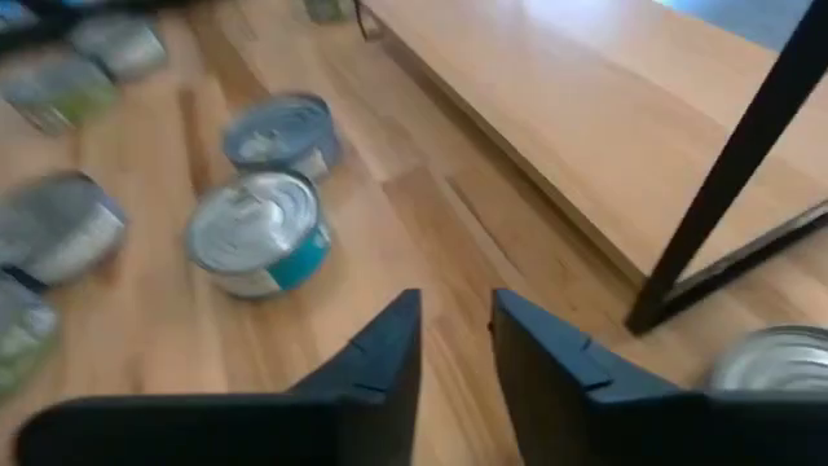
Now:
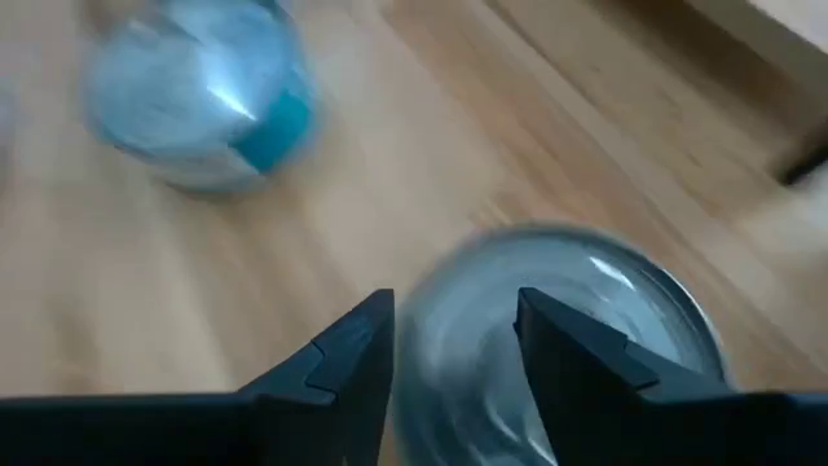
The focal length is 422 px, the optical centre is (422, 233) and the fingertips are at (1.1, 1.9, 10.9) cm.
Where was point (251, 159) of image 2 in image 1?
[277, 280]
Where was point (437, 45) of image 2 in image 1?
[413, 209]
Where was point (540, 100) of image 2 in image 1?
[474, 254]
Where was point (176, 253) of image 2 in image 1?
[218, 336]
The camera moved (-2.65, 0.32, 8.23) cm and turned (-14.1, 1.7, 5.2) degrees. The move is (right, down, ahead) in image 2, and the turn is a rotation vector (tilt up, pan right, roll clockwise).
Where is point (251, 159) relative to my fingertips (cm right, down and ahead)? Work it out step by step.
Same point in image 1: (277, 280)
Lens distortion: small
Corrected for the turn = (277, 280) rotated by (14.1, -1.7, -5.2) degrees = (263, 189)
Disparity in y = 189 − 159 = 30 px
Pixels from centre = 189 − 233 = -44 px
Depth = (focal length × move down − pixels from centre × move ahead) ÷ disparity = (422 × 0.32 − (-44) × 8.23) ÷ 30 = (135.04 − (-362.12)) ÷ 30 = 497.16 ÷ 30 = 16.6 cm
Right of the camera = (x − centre x) × depth ÷ focal length = (251 − 422) × 16.6 ÷ 422 = -6.7 cm
Down from the camera = (y − centre y) × depth ÷ focal length = (159 − 233) × 16.6 ÷ 422 = -2.9 cm
From the fingertips = (right, down, depth) − fingertips = (-6.7, -2.9, 16.6) − (1.1, 1.9, 10.9) = (-7.8, -4.8, 5.7) cm
Is that point where the fingertips would close? no
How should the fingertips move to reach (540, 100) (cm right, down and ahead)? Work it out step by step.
Same point in image 1: (474, 254)
Lens distortion: small
Corrected for the turn = (474, 254) rotated by (14.1, -1.7, -5.2) degrees = (459, 145)
Disparity in x = 459 − 540 = -81 px
Pixels from centre = 459 − 422 = 37 px
Depth = (focal length × move right − pixels from centre × move ahead) ÷ disparity = (422 × (-2.65) − 37 × 8.23) ÷ (-81) = (-1118.3 − 304.51) ÷ (-81) = -1422.81 ÷ (-81) = 17.6 cm
Right of the camera = (x − centre x) × depth ÷ focal length = (540 − 422) × 17.6 ÷ 422 = 4.9 cm
Down from the camera = (y − centre y) × depth ÷ focal length = (100 − 233) × 17.6 ÷ 422 = -5.5 cm
From the fingertips = (right, down, depth) − fingertips = (4.9, -5.5, 17.6) − (1.1, 1.9, 10.9) = (3.8, -7.4, 6.7) cm
Is that point where the fingertips would close? no
